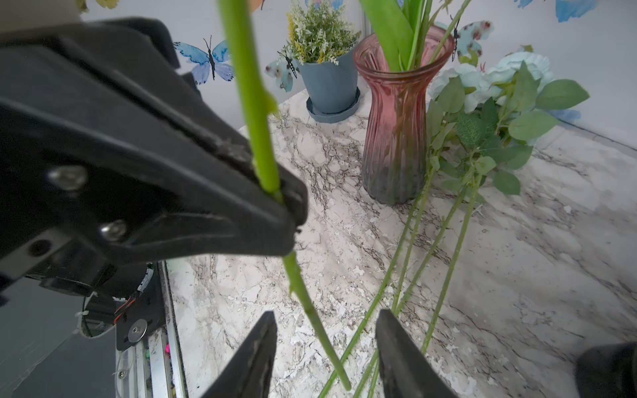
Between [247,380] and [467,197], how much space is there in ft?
1.287

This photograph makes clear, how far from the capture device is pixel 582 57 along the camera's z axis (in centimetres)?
35.8

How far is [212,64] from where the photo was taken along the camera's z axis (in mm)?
539

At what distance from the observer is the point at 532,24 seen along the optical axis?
38.8 centimetres

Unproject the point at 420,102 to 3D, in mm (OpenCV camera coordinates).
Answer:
(116, -102, 257)

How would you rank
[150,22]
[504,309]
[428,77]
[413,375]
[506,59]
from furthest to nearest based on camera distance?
[506,59]
[504,309]
[428,77]
[150,22]
[413,375]

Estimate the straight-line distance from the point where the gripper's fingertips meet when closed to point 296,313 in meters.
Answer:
0.248

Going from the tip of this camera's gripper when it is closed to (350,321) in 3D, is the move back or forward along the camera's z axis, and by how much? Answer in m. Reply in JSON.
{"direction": "forward", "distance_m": 0.204}

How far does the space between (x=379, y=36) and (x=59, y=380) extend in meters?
0.618

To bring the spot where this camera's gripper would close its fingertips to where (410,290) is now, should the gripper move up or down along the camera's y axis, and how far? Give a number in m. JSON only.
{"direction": "down", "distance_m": 0.064}

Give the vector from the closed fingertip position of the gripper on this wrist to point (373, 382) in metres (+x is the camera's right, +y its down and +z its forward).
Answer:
(0.060, 0.147, 0.161)

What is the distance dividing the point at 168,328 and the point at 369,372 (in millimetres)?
303

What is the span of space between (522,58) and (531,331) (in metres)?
0.311

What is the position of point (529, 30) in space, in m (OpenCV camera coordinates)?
(0.372, -0.278, 0.394)

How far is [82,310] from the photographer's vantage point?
14.91 inches

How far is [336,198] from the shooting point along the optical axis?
411mm

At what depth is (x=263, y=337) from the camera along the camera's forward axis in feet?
0.256

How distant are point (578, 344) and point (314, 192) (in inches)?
14.93

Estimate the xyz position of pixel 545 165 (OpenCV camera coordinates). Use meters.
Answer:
(0.364, -0.049, 0.359)

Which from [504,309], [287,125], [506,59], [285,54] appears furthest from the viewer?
[285,54]

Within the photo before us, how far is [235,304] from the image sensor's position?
0.344m

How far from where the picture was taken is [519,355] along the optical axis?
0.245 meters

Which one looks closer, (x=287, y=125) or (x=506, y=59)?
(x=506, y=59)

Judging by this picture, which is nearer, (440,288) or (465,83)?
(440,288)

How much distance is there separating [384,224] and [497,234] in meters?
0.154

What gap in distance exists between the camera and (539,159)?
1.204ft
